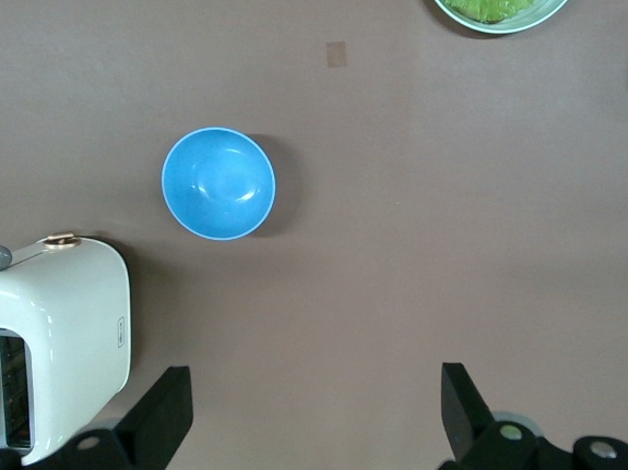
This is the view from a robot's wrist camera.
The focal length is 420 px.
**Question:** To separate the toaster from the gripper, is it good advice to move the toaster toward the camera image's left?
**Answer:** yes

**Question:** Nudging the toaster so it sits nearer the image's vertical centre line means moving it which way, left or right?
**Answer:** right

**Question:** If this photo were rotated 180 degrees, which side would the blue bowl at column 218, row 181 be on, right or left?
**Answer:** right

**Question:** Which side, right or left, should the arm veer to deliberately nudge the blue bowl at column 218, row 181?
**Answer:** left

